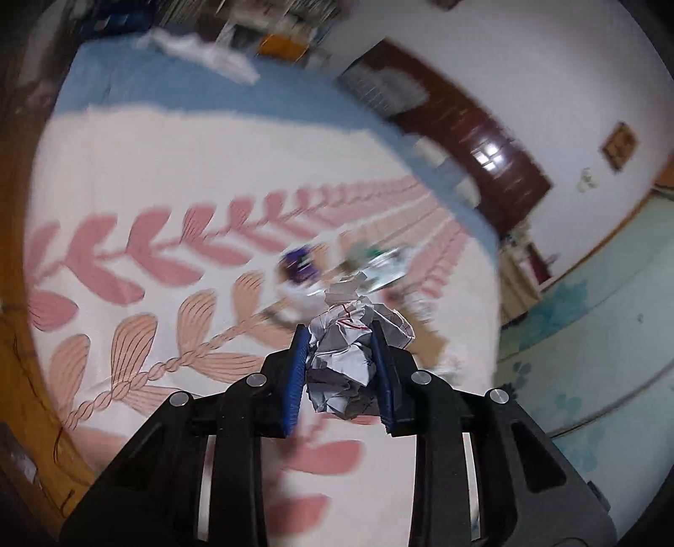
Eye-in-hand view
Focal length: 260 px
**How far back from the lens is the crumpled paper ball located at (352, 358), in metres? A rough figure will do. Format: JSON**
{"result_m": 0.10}

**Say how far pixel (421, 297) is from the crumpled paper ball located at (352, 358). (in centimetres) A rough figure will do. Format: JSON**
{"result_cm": 42}

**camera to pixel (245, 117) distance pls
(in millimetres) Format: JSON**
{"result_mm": 520}

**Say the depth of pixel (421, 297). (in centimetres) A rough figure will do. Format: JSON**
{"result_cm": 49}

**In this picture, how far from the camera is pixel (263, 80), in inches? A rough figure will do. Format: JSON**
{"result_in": 31}

